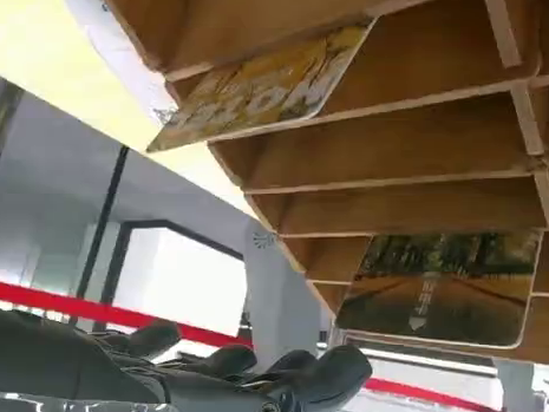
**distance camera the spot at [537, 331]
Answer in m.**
0.19

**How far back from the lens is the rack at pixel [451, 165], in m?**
0.15

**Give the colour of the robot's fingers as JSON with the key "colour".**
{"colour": "black"}

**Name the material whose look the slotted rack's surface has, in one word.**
Wood

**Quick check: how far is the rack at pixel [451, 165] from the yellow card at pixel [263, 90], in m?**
0.06

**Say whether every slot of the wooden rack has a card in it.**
No, some are empty.

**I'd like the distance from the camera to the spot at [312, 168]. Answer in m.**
0.18

